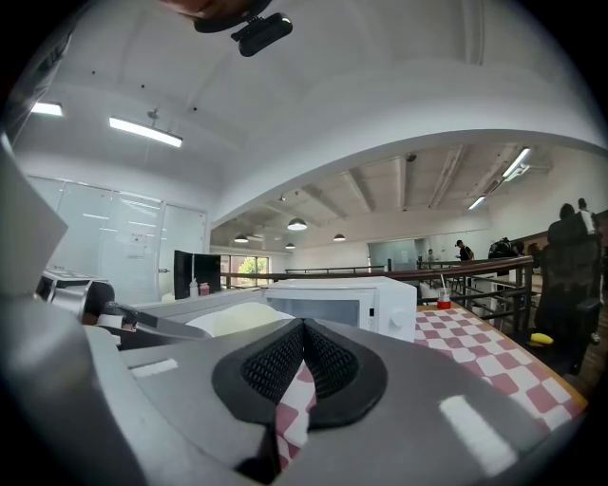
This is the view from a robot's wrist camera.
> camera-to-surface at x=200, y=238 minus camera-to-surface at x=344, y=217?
-241 cm.
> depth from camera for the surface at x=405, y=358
5 cm.
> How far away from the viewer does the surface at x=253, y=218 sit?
500 cm.
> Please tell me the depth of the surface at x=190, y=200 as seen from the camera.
249 cm.
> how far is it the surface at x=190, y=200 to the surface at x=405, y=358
361 cm.
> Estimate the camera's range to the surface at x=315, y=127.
156 cm.
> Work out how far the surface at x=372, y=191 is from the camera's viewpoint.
416 cm.
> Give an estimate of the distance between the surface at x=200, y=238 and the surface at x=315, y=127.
300 cm.
